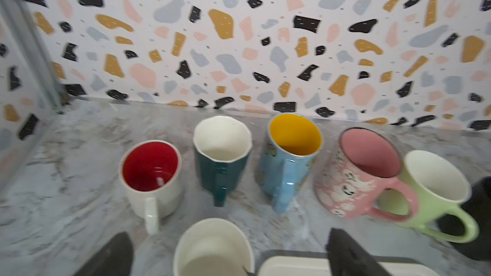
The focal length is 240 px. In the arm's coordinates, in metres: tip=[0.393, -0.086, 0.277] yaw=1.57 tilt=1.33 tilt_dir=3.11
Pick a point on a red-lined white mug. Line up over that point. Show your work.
Red-lined white mug: at (151, 170)
Spot straight below the gripper: below the picture
Gap right in the picture ≈ -0.100 m
Gap up in the picture ≈ 0.197 m
Picture right, in the arm's axes = (cos(yaw), sin(yaw)) = (cos(1.57), sin(1.57)) = (0.001, 1.000)
Picture up, in the arm's axes = (-sin(yaw), cos(yaw)) = (-1.000, 0.001)
Move = gap right * picture right + gap up * picture up = -0.100 * (0.001, 1.000) + 0.197 * (-1.000, 0.001) = (-0.197, -0.100) m
New position = tip + move = (0.393, -0.086) + (-0.197, -0.100) = (0.196, -0.186) m
Distance to move = sqrt((-0.197)^2 + (-0.100)^2) = 0.221 m
Lined up before moving (within 0.02 m)? 0.221 >= 0.02, so no
